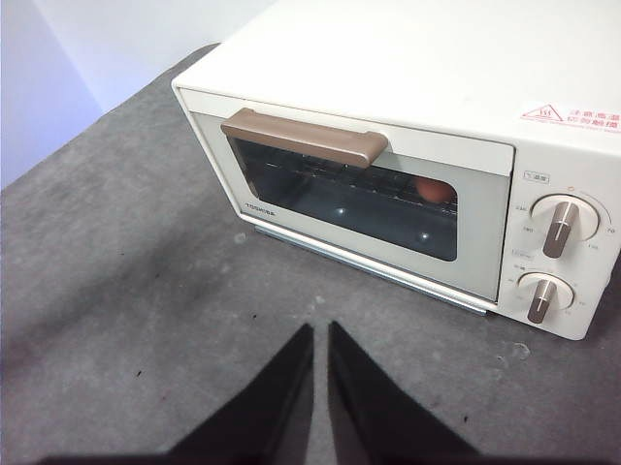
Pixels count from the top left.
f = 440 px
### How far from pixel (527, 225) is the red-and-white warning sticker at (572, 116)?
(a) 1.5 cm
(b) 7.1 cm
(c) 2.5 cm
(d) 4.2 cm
b

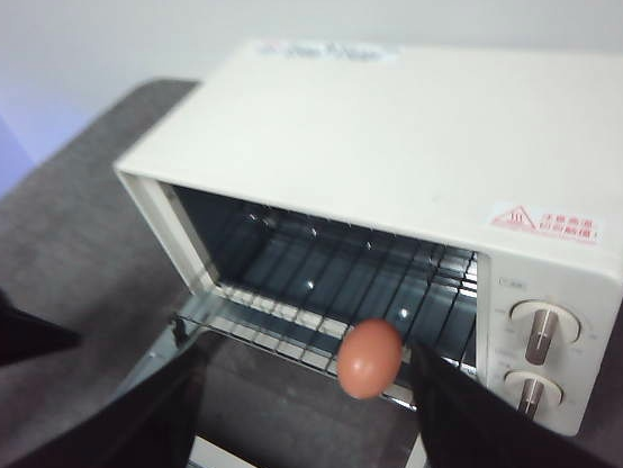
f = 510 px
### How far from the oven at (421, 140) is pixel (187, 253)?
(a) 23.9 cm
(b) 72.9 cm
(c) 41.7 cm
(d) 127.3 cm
a

